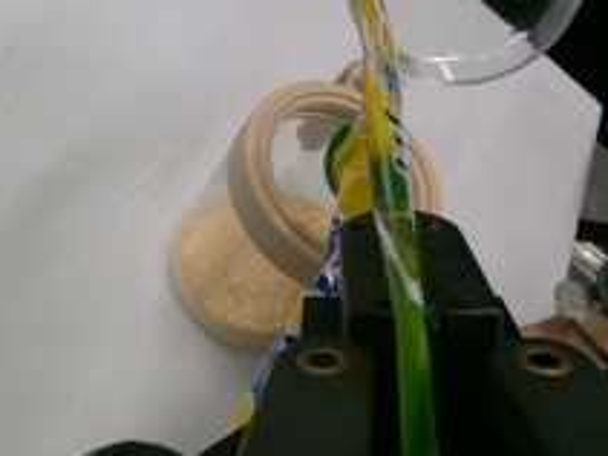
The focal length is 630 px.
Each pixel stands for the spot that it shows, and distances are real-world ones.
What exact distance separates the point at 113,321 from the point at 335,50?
21.6 centimetres

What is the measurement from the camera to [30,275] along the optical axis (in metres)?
0.25

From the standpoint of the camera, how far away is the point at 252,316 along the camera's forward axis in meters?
0.26

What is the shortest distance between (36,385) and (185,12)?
0.21 meters

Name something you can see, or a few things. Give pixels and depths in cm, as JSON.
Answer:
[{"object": "jar", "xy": [278, 223], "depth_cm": 19.9}]

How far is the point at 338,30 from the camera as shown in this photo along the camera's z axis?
0.39 m

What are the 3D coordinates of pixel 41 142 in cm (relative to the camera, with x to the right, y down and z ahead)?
(-11.2, -3.6, 27.3)

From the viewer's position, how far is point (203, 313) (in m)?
0.26

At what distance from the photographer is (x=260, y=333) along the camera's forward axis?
0.860 feet

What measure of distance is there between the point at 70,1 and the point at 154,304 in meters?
0.16

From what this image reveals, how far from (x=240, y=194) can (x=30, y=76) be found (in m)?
0.14

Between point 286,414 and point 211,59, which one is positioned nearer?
point 286,414

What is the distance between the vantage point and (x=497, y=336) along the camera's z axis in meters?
0.08

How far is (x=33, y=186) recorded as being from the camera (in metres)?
0.26

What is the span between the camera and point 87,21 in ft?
1.02

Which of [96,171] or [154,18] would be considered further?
[154,18]

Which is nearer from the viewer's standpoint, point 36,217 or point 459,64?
point 459,64

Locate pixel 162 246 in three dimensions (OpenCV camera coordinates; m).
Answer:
(-0.062, 0.008, 0.277)
